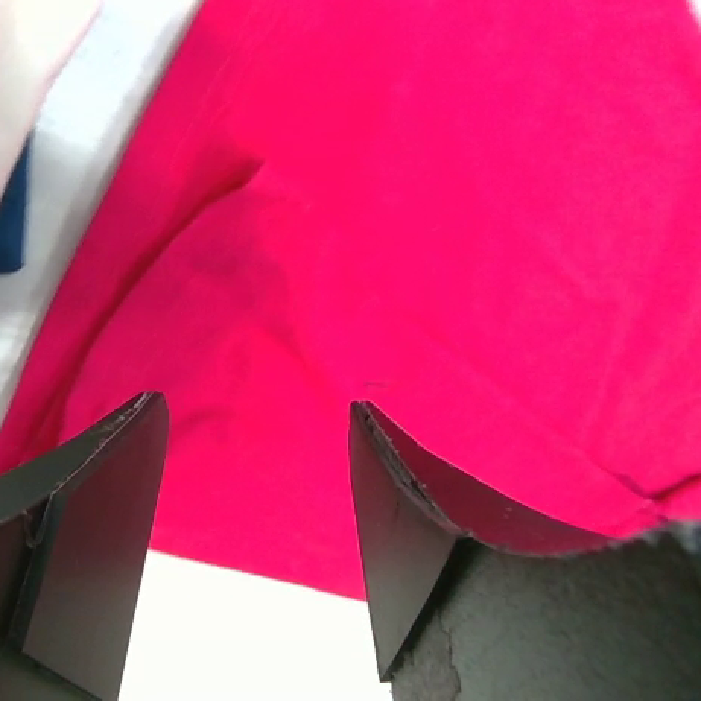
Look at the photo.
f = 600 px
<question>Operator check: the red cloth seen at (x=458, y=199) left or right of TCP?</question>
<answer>right</answer>
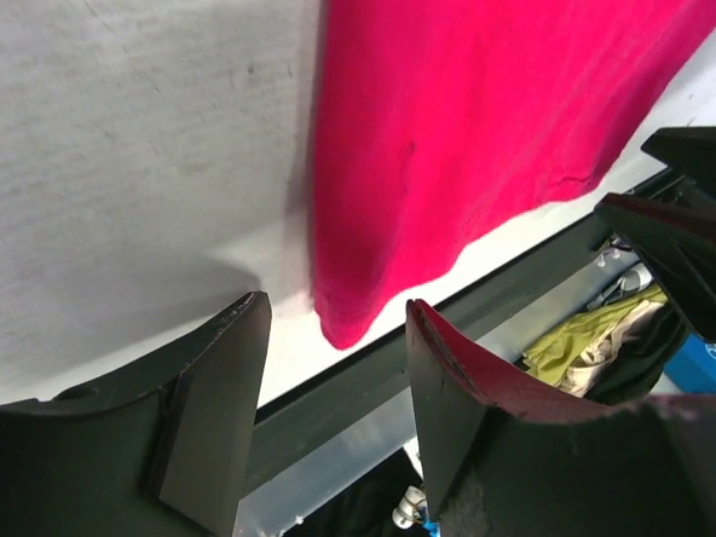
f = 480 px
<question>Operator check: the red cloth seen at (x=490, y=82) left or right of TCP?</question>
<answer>right</answer>
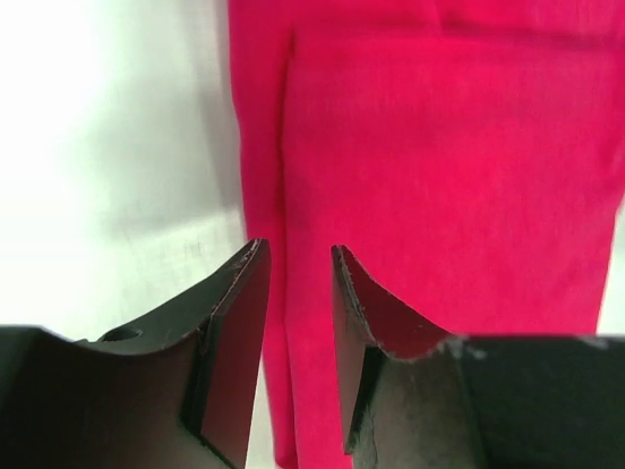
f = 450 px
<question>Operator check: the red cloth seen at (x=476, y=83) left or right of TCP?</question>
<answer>right</answer>
